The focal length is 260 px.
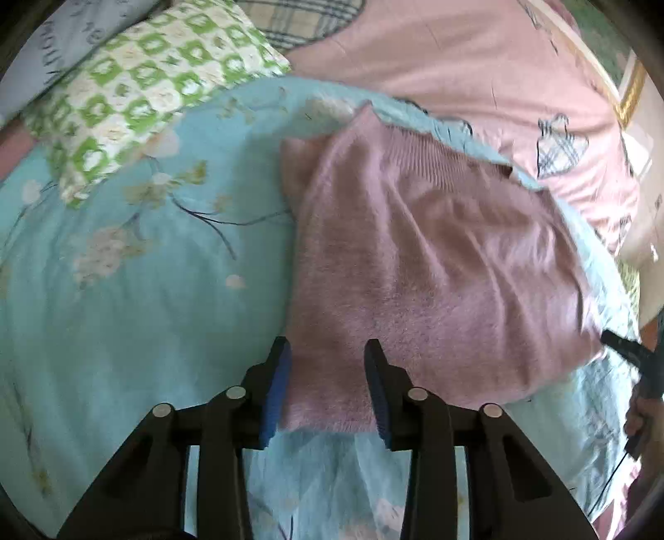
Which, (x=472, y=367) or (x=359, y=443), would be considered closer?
(x=359, y=443)

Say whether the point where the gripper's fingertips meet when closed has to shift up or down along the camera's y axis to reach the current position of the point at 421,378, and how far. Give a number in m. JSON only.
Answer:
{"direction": "down", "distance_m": 0.024}

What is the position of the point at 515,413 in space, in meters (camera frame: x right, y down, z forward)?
(0.143, 0.103, 0.132)

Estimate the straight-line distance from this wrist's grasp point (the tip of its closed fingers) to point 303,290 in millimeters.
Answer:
34

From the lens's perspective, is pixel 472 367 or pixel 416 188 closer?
pixel 472 367

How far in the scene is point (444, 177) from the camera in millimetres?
234

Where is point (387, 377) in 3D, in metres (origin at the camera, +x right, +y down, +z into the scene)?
(0.022, 0.036, 0.086)

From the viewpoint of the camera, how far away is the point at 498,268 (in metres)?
0.18

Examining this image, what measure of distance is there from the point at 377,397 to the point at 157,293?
131 mm

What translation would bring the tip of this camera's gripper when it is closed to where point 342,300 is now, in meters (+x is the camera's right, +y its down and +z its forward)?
(0.009, -0.021, 0.013)

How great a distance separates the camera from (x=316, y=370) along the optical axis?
12.4 cm

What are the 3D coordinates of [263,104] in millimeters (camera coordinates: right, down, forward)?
(-74, -204, 246)

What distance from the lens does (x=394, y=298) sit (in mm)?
148

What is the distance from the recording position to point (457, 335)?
147 millimetres

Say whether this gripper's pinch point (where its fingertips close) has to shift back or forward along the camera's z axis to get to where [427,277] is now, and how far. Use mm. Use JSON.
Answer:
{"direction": "forward", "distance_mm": 26}

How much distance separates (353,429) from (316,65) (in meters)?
0.45

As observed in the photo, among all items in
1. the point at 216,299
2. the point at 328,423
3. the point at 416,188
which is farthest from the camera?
the point at 416,188

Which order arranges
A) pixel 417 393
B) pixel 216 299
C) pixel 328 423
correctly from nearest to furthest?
pixel 417 393 → pixel 328 423 → pixel 216 299

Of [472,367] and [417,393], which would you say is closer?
[417,393]

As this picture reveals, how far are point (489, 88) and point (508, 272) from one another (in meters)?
0.34

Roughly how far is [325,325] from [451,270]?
101 millimetres

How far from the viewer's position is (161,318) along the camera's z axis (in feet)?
0.40

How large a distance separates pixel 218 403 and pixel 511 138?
56.8cm

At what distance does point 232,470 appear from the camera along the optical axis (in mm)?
45

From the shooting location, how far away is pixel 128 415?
8.5cm

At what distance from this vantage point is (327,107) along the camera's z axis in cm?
26.7

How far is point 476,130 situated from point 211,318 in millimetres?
498
